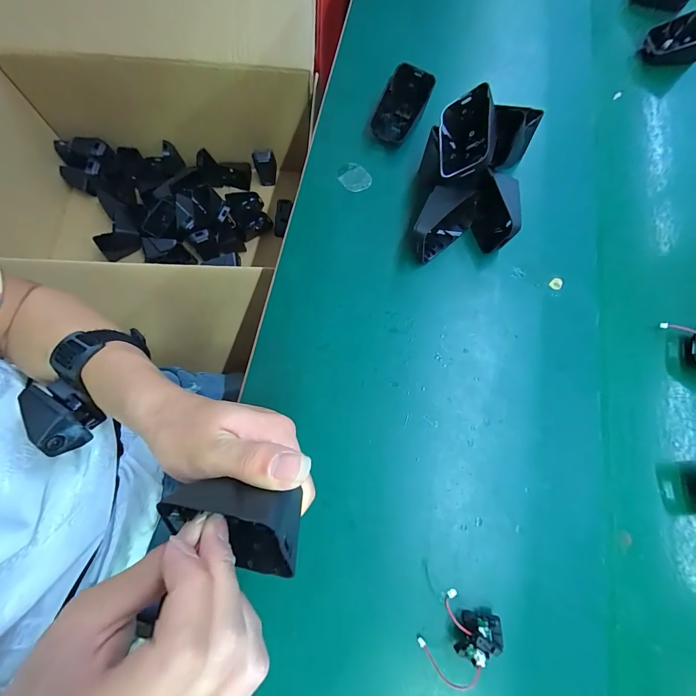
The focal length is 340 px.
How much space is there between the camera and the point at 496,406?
0.925ft

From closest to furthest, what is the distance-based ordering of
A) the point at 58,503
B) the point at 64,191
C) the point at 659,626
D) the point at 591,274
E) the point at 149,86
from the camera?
1. the point at 659,626
2. the point at 58,503
3. the point at 591,274
4. the point at 149,86
5. the point at 64,191

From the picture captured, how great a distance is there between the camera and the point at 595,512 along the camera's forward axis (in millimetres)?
263

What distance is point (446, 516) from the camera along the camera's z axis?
0.256m

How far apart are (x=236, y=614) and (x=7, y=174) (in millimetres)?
886

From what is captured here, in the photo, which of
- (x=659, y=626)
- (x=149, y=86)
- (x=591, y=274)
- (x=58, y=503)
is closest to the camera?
(x=659, y=626)

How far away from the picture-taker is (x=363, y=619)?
0.790 feet

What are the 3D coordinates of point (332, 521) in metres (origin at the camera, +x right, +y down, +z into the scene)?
(-0.012, 0.132, 0.256)

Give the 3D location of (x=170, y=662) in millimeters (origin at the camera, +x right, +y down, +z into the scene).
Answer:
(-61, 108, 115)

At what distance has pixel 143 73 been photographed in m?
0.549

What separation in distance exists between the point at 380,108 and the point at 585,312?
0.929 ft

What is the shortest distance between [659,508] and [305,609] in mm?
287

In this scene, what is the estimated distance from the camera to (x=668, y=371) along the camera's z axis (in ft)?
0.984

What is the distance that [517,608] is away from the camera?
242 mm

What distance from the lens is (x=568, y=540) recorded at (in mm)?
253

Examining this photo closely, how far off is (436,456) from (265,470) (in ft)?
0.517

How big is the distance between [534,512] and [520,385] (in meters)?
0.099

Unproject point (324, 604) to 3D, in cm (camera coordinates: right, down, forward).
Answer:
(-1.7, 18.5, 24.3)

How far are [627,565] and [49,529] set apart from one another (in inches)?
17.73

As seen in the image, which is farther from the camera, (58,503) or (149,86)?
(149,86)

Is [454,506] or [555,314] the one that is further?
[555,314]

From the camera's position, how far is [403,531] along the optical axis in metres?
0.255

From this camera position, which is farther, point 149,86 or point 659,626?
point 149,86
